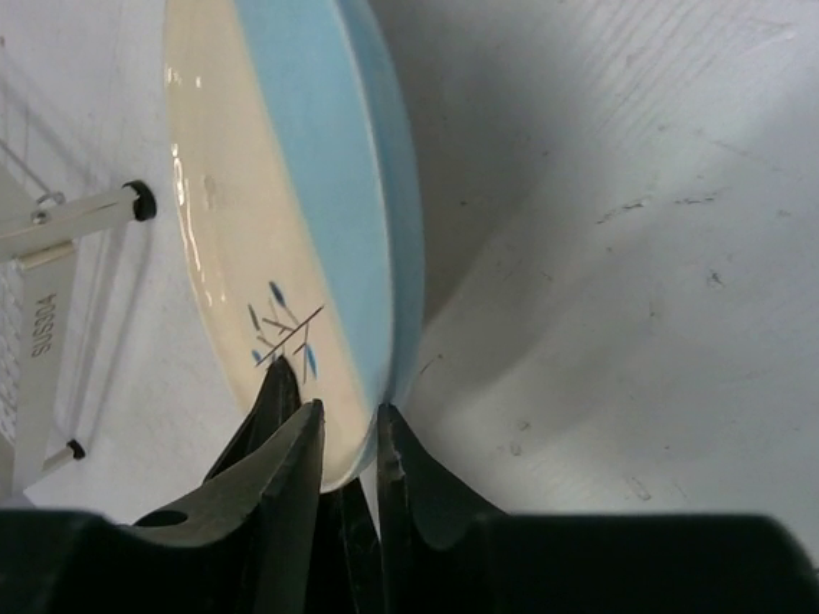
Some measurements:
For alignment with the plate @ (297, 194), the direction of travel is left.
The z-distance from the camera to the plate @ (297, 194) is 17 centimeters.
